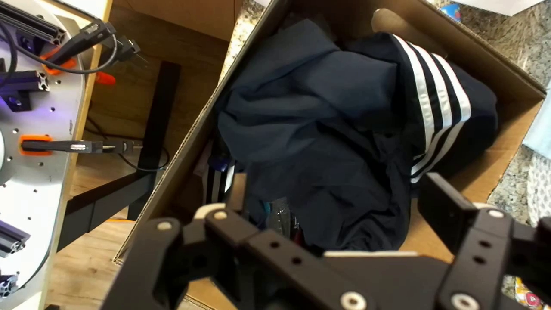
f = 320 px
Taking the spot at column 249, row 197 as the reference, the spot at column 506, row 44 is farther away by 13.6 cm.
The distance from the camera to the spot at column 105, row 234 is 132.5 cm.
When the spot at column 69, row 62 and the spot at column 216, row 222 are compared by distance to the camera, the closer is the spot at column 216, row 222.
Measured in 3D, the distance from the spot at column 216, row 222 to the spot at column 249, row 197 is 32.0 cm.
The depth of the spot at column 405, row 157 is 41.4 cm.
